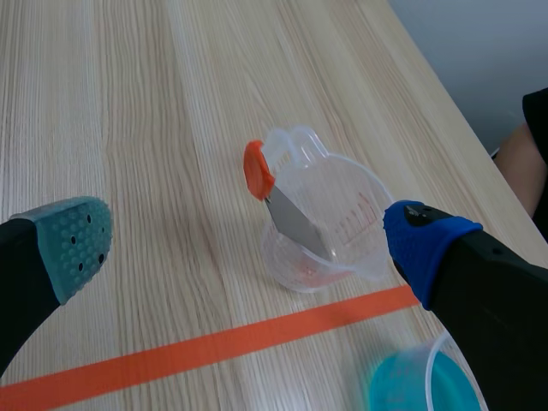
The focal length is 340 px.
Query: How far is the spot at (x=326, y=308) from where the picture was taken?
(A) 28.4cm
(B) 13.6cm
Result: A
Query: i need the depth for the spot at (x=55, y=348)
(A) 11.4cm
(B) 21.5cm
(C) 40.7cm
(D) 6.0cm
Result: B
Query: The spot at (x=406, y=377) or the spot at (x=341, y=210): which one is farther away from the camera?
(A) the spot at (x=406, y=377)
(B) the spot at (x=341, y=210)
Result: B
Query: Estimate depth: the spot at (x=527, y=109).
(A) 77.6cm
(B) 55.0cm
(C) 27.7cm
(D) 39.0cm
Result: B
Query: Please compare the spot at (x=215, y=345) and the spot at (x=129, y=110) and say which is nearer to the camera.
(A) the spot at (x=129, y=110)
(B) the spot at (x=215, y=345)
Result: B
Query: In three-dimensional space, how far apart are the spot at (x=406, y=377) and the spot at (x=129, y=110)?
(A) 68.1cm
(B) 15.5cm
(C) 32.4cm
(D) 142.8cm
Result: C
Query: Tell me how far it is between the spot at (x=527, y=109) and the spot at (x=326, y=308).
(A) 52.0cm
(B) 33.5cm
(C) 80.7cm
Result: A
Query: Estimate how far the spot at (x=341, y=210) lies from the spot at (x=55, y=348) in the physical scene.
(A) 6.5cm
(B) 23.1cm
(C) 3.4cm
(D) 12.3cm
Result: B
